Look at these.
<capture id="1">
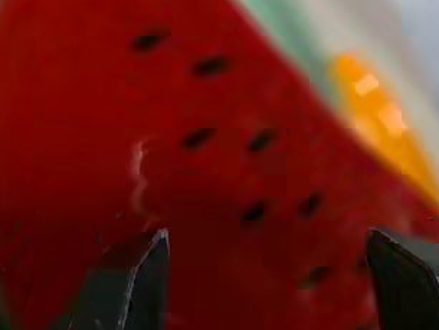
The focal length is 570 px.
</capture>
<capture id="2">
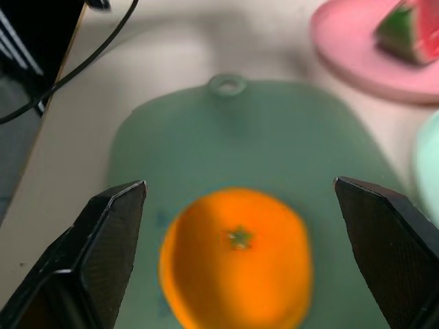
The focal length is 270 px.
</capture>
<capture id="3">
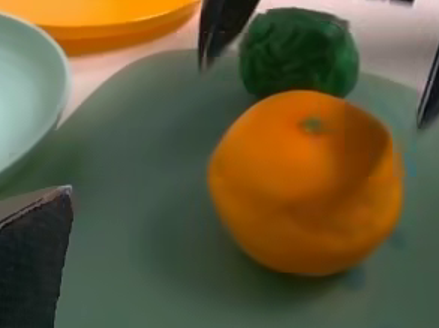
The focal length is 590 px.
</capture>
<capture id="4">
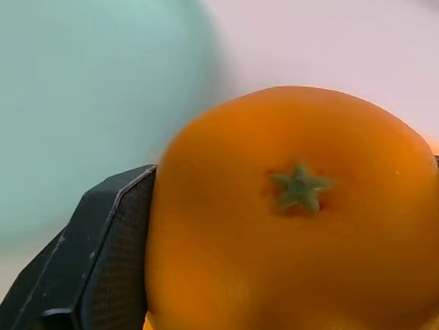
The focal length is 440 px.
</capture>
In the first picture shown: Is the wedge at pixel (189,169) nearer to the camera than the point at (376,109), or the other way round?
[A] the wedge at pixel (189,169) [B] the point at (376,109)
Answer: A
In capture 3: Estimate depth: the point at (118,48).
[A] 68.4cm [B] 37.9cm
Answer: B
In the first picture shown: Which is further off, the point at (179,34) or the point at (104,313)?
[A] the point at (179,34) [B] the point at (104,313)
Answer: A
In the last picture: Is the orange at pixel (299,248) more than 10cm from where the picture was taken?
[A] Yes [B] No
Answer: B
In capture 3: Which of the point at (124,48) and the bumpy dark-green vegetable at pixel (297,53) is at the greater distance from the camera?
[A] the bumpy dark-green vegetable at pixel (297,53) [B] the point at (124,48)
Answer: B
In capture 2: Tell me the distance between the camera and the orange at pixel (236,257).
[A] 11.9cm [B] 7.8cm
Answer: A
